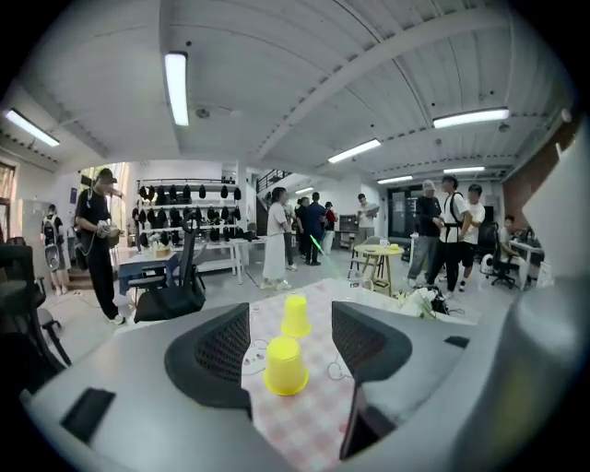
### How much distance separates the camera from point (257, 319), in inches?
From the lens, point (257, 319) is about 13.1 in away.

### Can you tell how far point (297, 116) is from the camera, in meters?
Point (297, 116) has a depth from the camera of 1.831 m.

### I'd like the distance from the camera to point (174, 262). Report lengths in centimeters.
Looking through the camera, point (174, 262) is about 160.0 cm away.

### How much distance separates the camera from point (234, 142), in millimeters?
Along the camera's viewing axis, point (234, 142) is 2657 mm out.

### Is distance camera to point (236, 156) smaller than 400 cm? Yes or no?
Yes.

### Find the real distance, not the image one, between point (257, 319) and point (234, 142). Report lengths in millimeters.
The 3D distance between point (257, 319) and point (234, 142) comes to 3523 mm.

